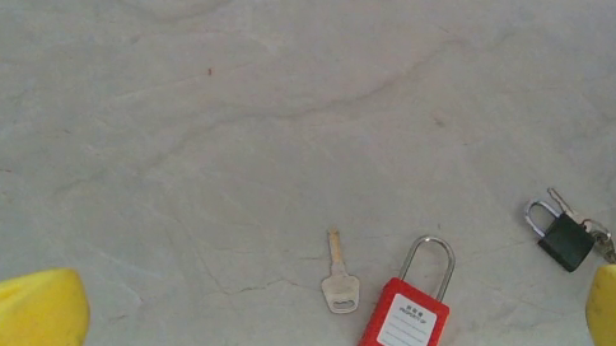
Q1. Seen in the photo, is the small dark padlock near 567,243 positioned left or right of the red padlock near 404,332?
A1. Right

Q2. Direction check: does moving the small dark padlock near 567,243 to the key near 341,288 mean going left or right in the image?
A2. Left

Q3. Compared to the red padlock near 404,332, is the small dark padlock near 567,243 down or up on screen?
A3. Up

